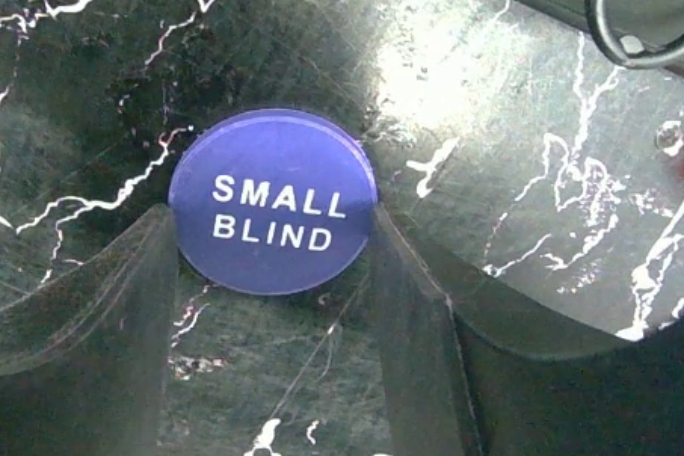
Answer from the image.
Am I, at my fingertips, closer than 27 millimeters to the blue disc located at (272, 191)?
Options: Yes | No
Yes
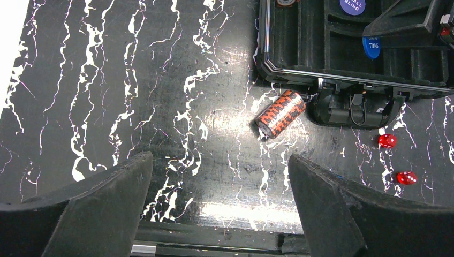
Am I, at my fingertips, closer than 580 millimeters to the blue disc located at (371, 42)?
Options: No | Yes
Yes
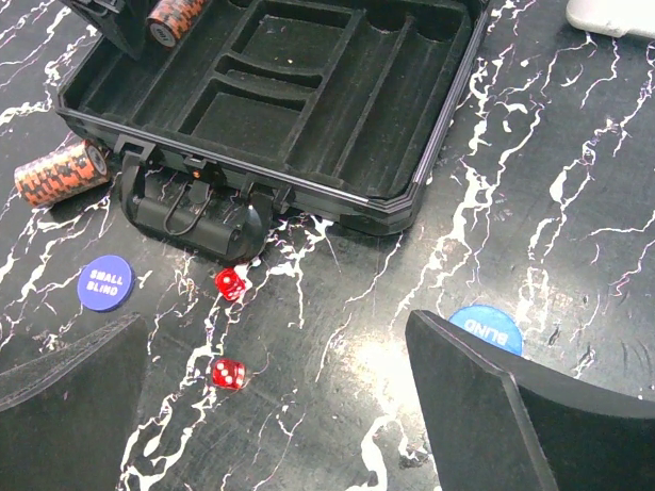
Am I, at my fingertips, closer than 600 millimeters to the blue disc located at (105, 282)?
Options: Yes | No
Yes
